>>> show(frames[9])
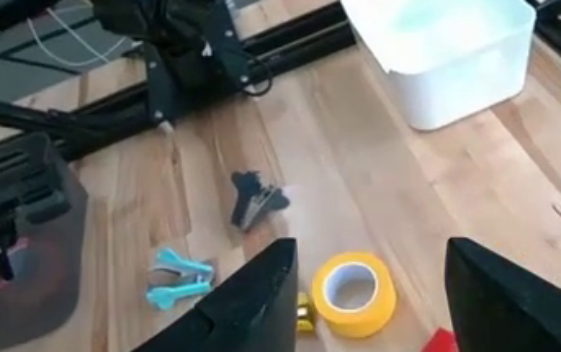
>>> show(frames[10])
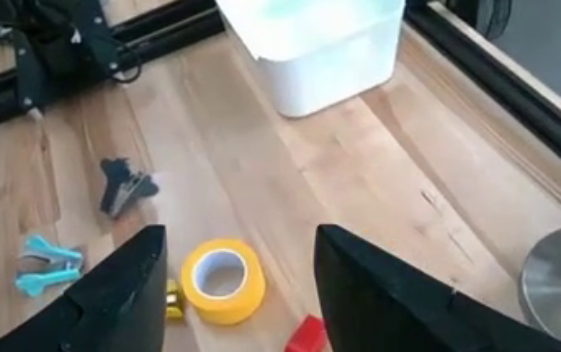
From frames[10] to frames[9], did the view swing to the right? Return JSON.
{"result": "no"}
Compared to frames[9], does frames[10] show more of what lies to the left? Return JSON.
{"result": "no"}
